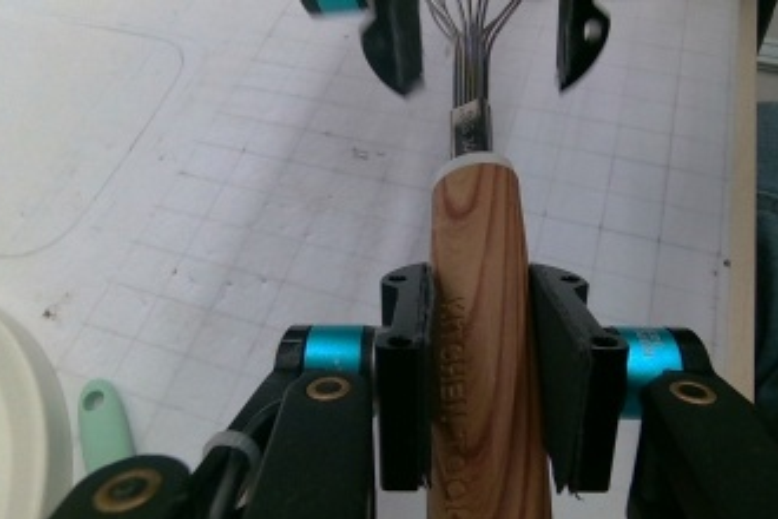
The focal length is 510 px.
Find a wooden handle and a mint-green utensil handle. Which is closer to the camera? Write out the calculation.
Wooden handle: at (489, 491), depth ≈ 7.1 cm
Mint-green utensil handle: at (104, 428), depth ≈ 17.9 cm
Depths: 7.1 < 17.9
Closer: wooden handle
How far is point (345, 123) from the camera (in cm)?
24.6
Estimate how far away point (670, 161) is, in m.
0.226
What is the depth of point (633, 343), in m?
0.072
